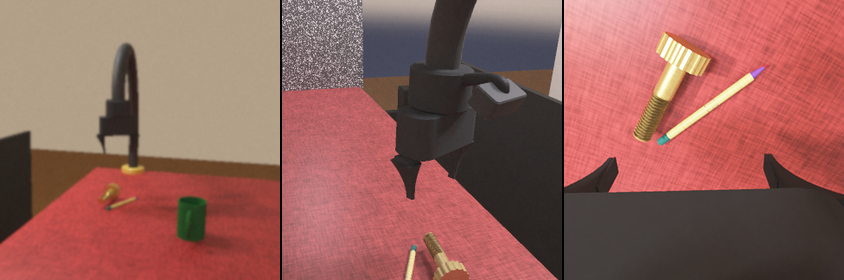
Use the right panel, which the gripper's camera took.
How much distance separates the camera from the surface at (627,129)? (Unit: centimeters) 30.5 cm
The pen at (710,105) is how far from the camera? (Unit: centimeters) 28.5 cm
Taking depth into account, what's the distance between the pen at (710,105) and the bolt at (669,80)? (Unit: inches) 2.2 in
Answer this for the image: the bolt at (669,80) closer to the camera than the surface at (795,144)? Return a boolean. true
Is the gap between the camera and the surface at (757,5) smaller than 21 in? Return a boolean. true
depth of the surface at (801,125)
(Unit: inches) 12.0 in
